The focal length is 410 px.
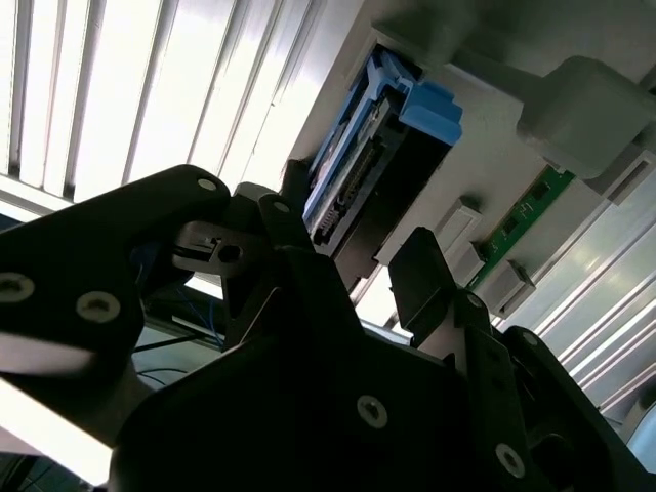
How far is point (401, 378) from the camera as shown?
0.258 feet

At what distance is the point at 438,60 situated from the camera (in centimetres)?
24.0

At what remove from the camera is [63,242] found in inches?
2.83

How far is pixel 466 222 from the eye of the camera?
283 millimetres

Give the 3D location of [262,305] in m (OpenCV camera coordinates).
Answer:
(-0.015, 0.014, 0.093)

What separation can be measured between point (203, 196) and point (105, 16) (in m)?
0.215

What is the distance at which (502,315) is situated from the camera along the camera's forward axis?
0.307 metres

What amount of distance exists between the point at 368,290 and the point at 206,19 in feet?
0.738

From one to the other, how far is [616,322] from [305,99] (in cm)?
31.5

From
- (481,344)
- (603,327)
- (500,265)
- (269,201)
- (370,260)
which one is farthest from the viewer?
(603,327)

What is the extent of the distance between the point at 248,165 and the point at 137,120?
7.9cm

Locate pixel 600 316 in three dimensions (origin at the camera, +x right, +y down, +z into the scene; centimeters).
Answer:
(23.0, 6.1, 33.8)

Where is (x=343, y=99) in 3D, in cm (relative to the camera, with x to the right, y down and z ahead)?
(1.0, -8.9, 25.0)

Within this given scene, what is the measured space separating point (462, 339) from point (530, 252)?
237mm

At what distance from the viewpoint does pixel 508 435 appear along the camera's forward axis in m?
0.073

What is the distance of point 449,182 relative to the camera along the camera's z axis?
0.276 m

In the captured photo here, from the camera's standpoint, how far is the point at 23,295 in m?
0.060

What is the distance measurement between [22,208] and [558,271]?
0.421 m

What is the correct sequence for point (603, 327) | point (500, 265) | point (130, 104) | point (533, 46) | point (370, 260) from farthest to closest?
1. point (603, 327)
2. point (500, 265)
3. point (130, 104)
4. point (533, 46)
5. point (370, 260)

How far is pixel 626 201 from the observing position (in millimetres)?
284

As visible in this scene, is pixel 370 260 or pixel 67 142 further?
pixel 67 142

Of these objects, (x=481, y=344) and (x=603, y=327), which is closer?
(x=481, y=344)
